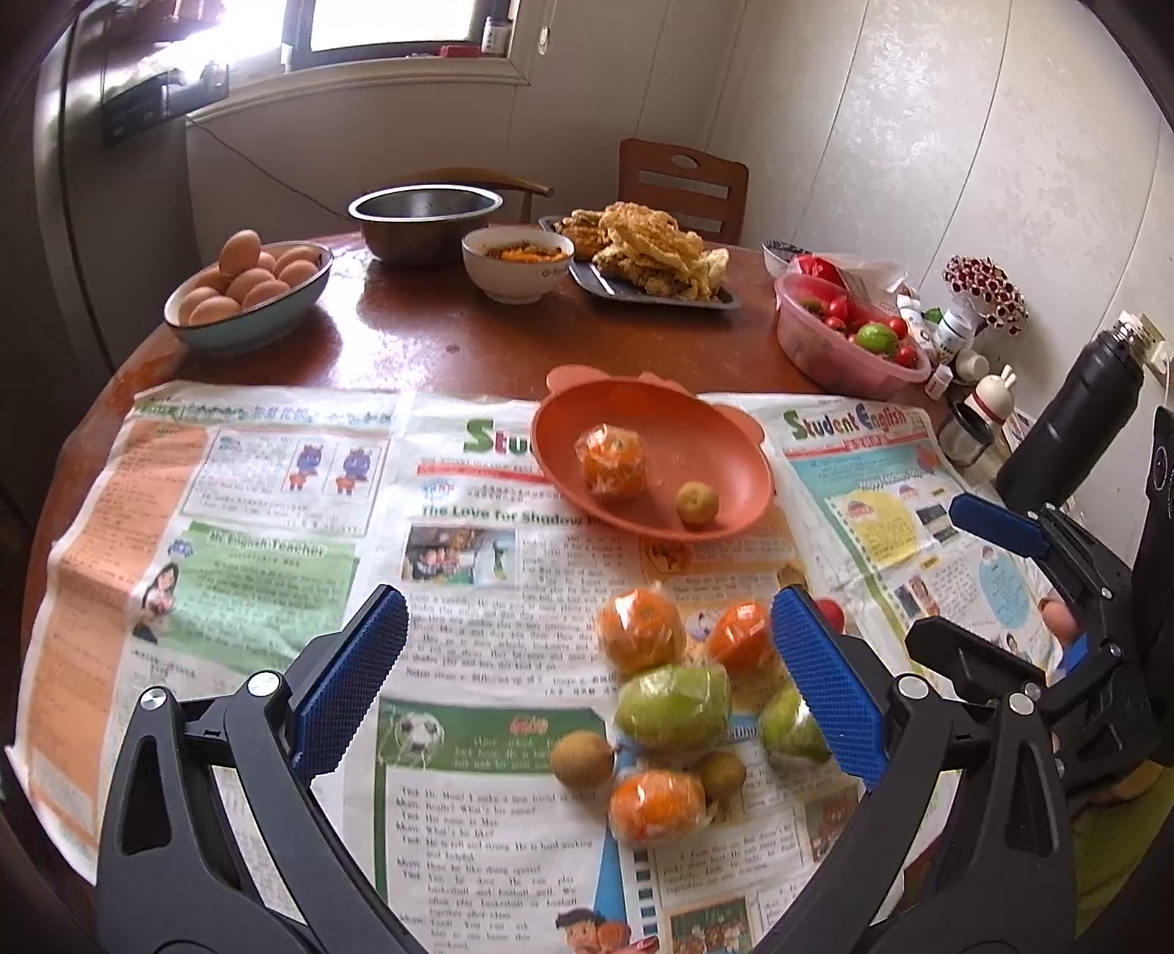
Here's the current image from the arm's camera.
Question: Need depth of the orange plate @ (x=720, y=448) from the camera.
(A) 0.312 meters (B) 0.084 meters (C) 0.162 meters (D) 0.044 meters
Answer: A

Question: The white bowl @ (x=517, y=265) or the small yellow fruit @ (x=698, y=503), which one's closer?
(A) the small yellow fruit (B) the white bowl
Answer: A

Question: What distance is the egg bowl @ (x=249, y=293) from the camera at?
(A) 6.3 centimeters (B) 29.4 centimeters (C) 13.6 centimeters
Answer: B

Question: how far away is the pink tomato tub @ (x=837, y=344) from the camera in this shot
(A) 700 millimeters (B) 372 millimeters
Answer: B

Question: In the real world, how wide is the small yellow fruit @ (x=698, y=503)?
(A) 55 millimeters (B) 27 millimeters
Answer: B

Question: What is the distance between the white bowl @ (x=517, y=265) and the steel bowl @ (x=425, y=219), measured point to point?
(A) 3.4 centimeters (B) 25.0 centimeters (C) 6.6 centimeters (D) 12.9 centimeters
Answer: D

